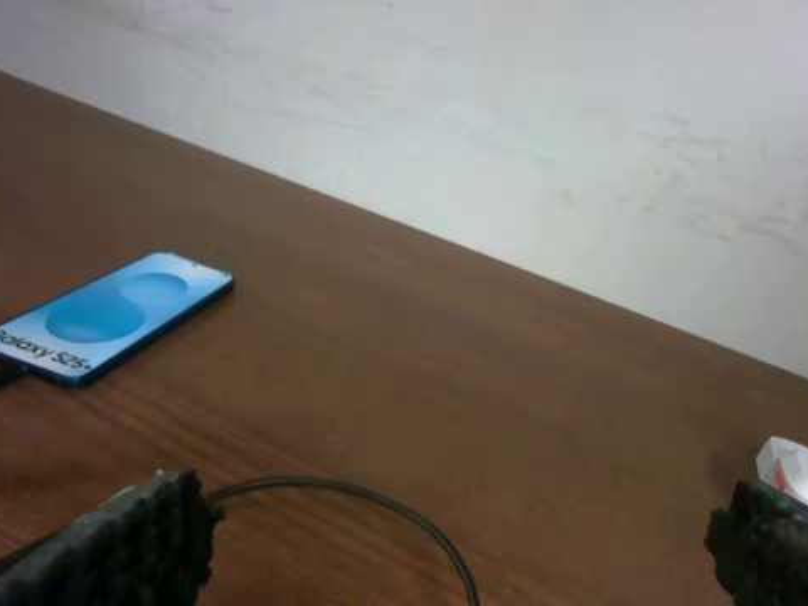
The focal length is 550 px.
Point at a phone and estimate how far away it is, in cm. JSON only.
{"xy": [68, 342], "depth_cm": 33.6}
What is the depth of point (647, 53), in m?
0.519
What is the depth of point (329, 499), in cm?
29.8
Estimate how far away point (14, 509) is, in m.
0.249
